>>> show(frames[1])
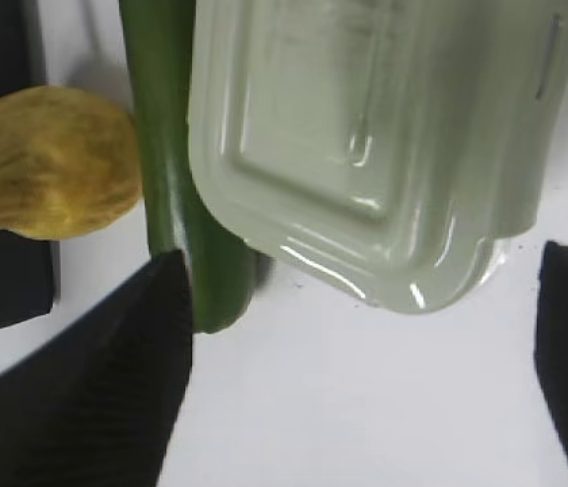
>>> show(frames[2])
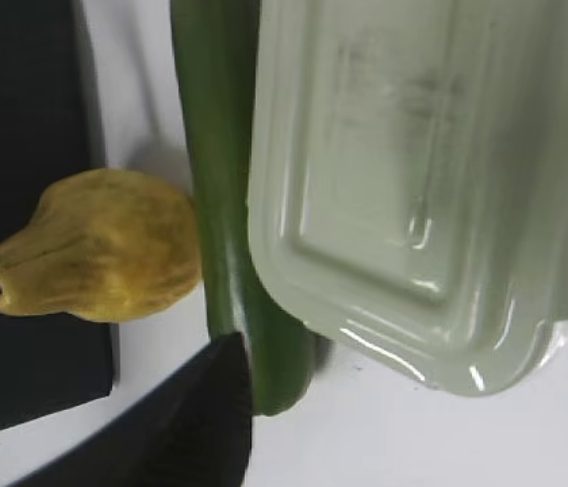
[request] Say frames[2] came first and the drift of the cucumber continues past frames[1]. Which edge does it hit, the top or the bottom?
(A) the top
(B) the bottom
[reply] (A) the top
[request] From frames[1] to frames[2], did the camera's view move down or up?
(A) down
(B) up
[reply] (B) up
